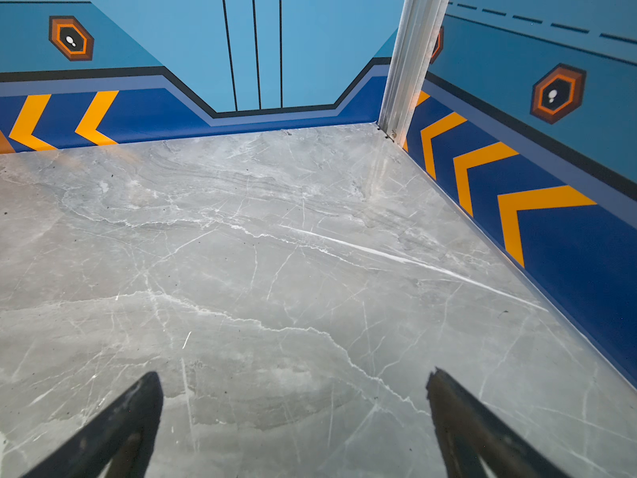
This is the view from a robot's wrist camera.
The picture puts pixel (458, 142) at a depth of 37.7 centimetres.
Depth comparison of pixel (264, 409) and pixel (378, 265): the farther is pixel (378, 265).
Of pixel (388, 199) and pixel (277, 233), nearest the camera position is pixel (277, 233).
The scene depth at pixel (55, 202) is 26.3 centimetres.
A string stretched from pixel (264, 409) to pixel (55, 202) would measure 29.9 centimetres.
